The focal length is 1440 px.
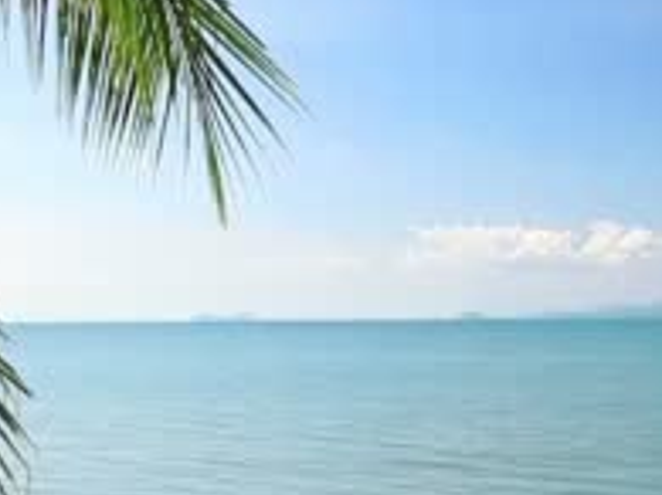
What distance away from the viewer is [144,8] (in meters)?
3.18

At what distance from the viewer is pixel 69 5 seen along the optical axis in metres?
3.38

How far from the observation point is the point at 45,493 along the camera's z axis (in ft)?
78.2

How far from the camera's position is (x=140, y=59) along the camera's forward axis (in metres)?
3.19

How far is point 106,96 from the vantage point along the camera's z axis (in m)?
3.52

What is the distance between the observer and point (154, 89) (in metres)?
3.25

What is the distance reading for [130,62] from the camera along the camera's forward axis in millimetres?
3299
